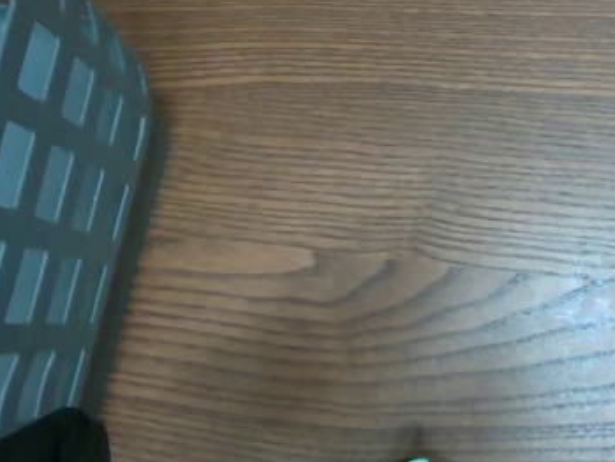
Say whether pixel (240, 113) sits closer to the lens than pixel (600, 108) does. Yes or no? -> No.
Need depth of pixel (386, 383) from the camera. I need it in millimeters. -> 264 mm.
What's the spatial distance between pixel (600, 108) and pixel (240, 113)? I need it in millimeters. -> 182 mm.
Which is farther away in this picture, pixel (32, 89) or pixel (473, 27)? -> Pixel (473, 27).
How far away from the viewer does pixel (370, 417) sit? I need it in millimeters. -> 263 mm.
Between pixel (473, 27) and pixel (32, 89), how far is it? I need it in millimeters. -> 204 mm.
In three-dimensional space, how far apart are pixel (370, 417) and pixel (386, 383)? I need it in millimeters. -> 17 mm.
